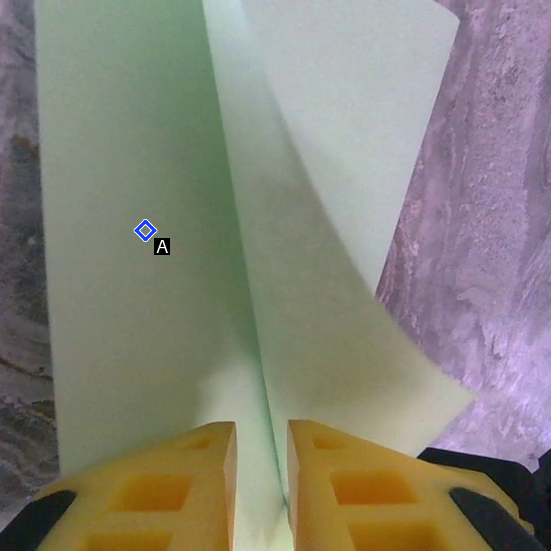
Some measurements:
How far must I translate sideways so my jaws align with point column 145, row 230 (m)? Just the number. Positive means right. -0.020
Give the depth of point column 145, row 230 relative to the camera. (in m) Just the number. 0.076
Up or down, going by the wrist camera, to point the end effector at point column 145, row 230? up
